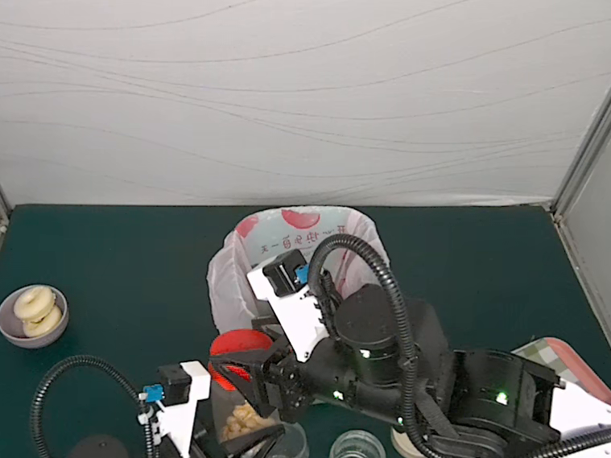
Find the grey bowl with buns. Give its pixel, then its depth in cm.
(33, 316), 98.3 cm
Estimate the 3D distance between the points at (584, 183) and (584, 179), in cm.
1.2
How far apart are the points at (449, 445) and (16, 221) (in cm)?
104.7
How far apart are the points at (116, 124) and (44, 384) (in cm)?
73.3
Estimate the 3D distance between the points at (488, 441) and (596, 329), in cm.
77.2
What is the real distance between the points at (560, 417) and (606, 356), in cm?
70.6
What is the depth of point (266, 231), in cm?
87.5
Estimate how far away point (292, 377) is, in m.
0.516
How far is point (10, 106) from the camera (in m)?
1.071
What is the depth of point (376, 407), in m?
0.453
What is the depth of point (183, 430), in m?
0.581
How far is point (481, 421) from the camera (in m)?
0.427
